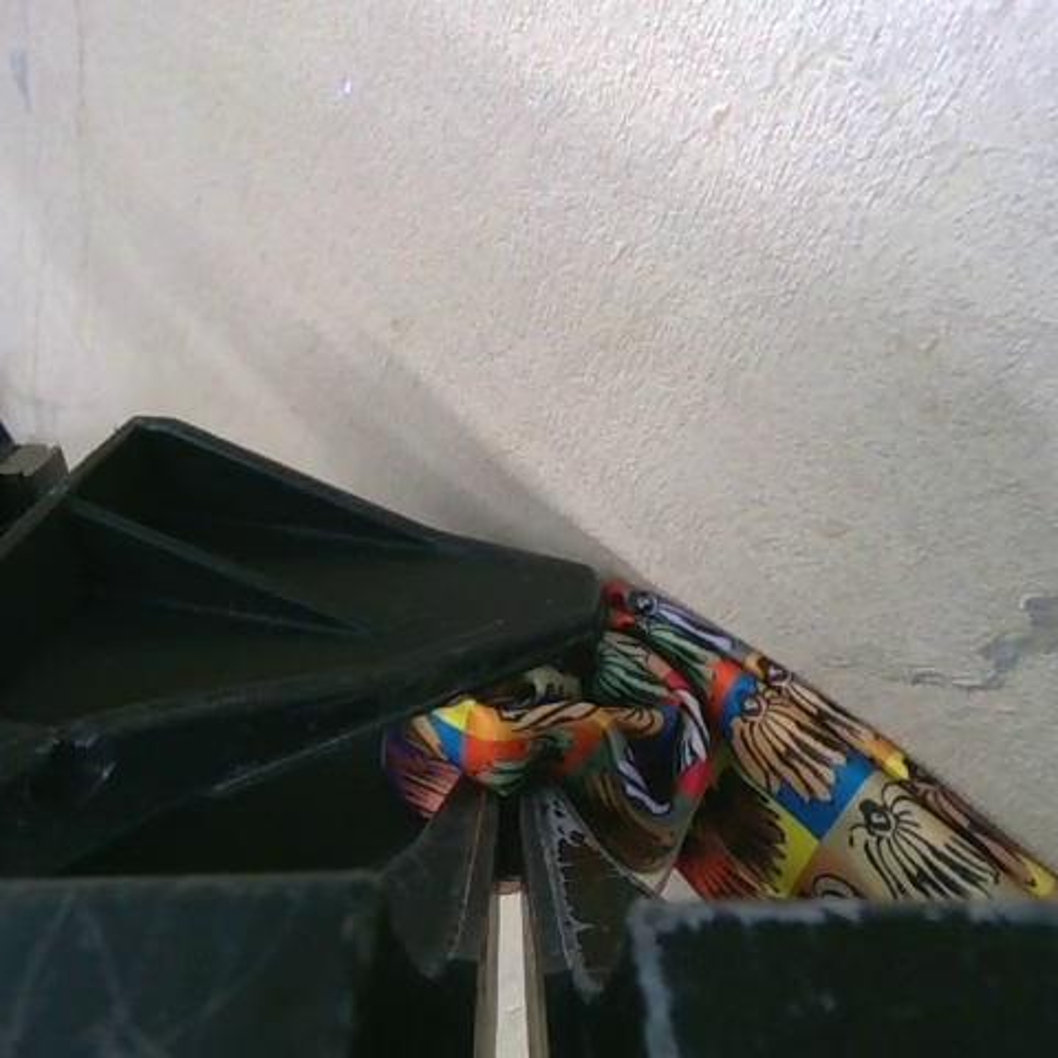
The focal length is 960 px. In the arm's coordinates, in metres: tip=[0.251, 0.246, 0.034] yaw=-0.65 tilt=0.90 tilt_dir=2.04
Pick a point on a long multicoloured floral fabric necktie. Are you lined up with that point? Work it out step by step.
Long multicoloured floral fabric necktie: at (741, 792)
Where the gripper would land if lowered straight down: (639, 708)
Offset right in the picture ≈ 0.026 m
Offset up in the picture ≈ -0.001 m
Picture right, in the arm's axes = (cos(yaw), sin(yaw)) = (cos(-0.65), sin(-0.65)) = (0.796, -0.605)
Picture up, in the arm's axes = (-sin(yaw), cos(yaw)) = (0.605, 0.796)
Move = offset right × picture right + offset up × picture up = 0.026 × (0.796, -0.605) + (-0.001) × (0.605, 0.796) = (0.020, -0.017) m
Goal = tip + move = (0.251, 0.246) + (0.020, -0.017) = (0.271, 0.229) m
Length of the move = √(0.020² + (-0.017)²) = 0.026 m
Lined up (within 0.02 m)? 0.026 ≥ 0.02, so no
